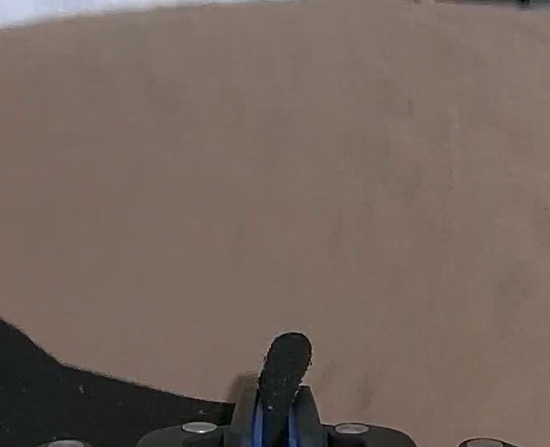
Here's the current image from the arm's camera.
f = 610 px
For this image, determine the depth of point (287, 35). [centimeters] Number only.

40.6

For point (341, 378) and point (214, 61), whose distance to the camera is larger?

point (214, 61)

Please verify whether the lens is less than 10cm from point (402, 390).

no

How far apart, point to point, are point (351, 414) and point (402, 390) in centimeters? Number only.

1.9

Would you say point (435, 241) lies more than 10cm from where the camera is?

yes

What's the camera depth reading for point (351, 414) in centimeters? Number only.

17.5

